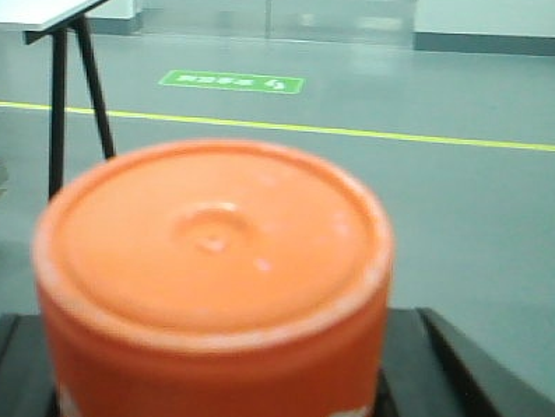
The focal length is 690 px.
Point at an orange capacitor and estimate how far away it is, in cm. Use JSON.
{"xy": [211, 318], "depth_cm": 7.5}
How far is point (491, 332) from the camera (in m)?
1.756
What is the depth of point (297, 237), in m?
0.086
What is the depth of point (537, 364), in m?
1.647
